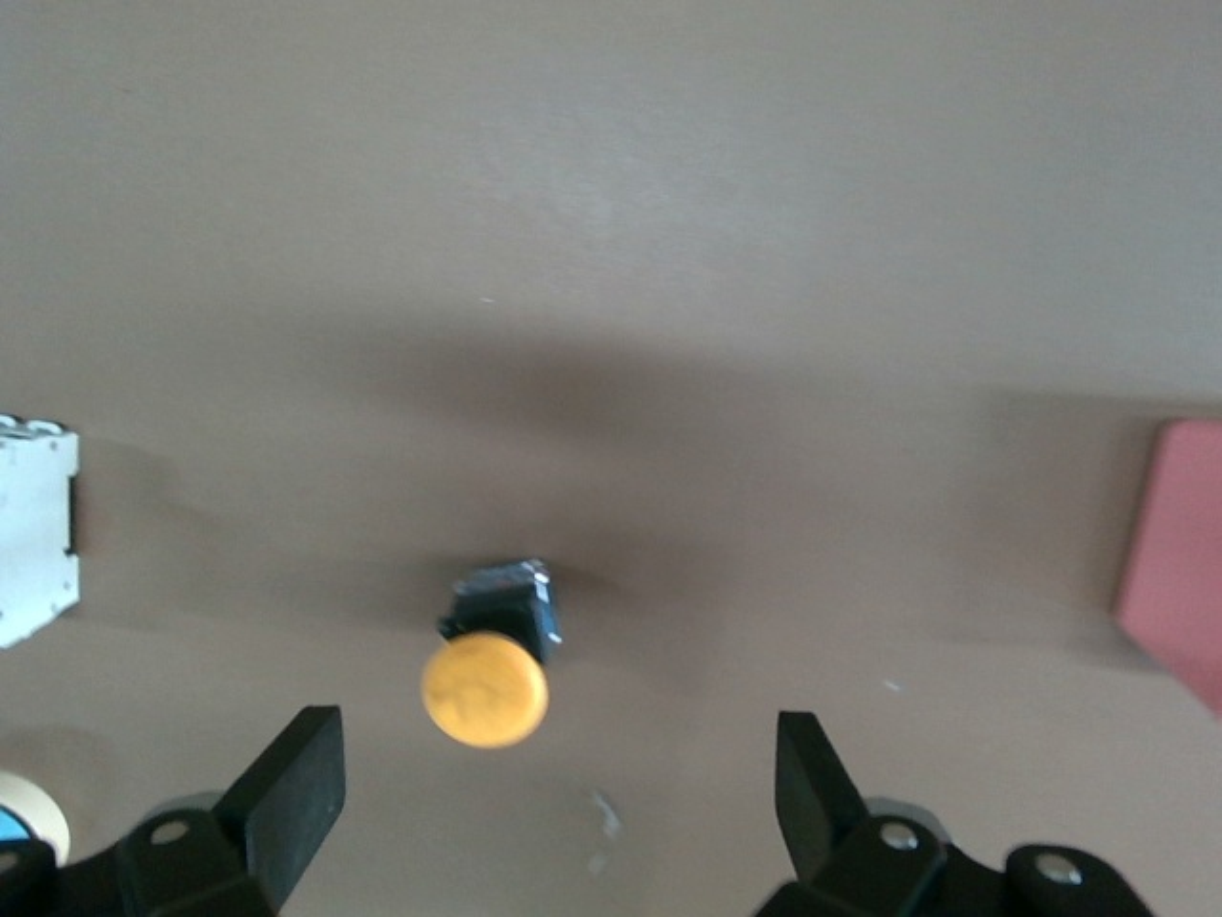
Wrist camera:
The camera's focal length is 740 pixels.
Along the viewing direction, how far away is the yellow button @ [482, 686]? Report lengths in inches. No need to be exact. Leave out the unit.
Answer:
9
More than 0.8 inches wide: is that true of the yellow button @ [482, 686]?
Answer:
yes
